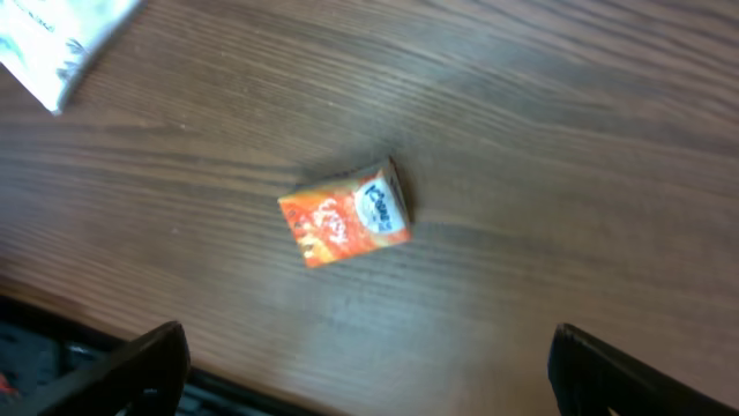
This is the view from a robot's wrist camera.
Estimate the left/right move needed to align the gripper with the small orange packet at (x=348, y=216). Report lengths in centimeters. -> 1.2 centimeters left, more or less.
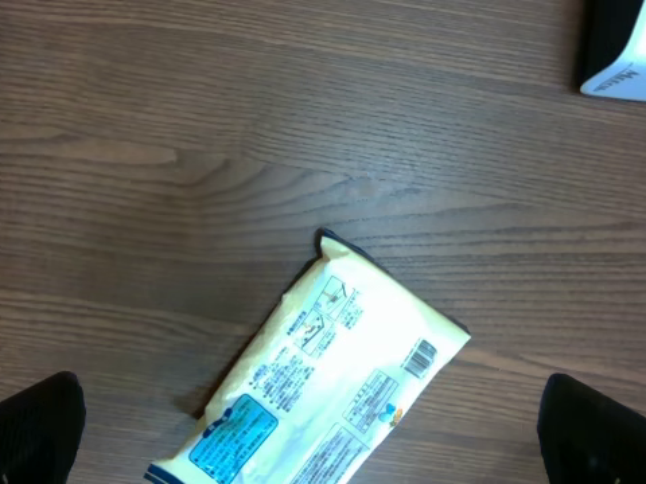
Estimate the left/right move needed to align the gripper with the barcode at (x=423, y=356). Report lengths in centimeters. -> 8.5 centimeters right, more or less.
